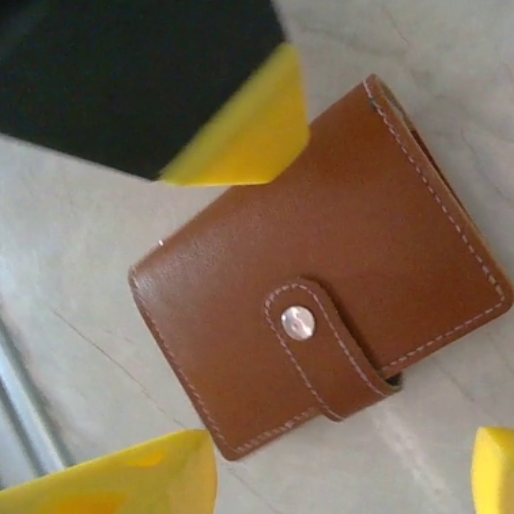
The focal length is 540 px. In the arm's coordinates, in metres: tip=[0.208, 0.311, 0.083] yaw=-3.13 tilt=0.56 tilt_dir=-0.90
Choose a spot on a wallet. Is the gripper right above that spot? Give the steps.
Wallet: pixel (290, 305)
Going straight down, the gripper lands at: (427, 365)
Offset right in the picture ≈ -0.034 m
Offset up in the picture ≈ 0.019 m
Picture right, in the arm's axes = (cos(yaw), sin(yaw)) = (cos(-3.13), sin(-3.13)) = (-1.000, -0.012)
Picture up, in the arm's axes = (-sin(yaw), cos(yaw)) = (0.012, -1.000)
Move = offset right · picture right + offset up · picture up = -0.034 · (-1.000, -0.012) + 0.019 · (0.012, -1.000) = (0.034, -0.019) m
Goal = tip + move = (0.208, 0.311) + (0.034, -0.019) = (0.242, 0.292) m
Distance to move = √(0.034² + (-0.019)²) = 0.039 m
Lined up (within 0.02 m)? 0.039 ≥ 0.02, so no
